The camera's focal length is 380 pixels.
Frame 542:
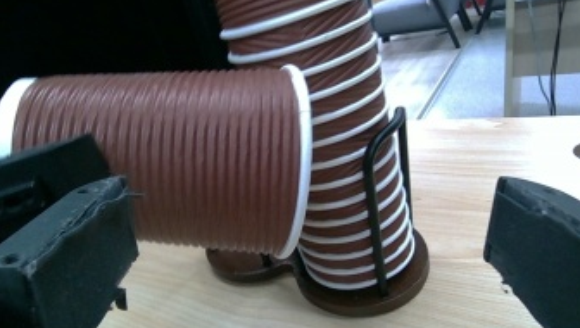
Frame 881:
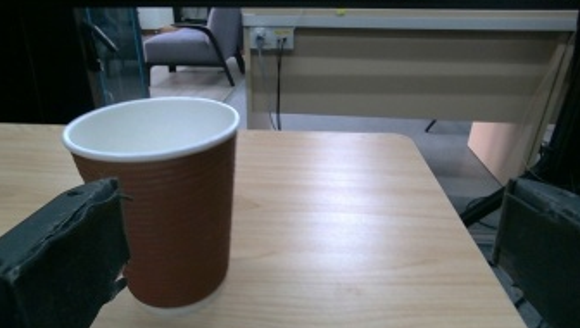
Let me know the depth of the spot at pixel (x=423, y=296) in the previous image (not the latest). 26.7 centimetres
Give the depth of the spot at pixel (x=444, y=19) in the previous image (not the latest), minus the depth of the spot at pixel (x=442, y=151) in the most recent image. 96.6 centimetres
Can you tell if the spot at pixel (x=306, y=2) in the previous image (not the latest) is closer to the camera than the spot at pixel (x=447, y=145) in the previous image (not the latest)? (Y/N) Y
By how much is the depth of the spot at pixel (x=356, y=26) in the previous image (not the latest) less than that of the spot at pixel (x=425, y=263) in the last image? 6.4 centimetres
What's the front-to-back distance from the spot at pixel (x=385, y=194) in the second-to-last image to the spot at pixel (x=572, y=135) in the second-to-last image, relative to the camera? 16.0 centimetres
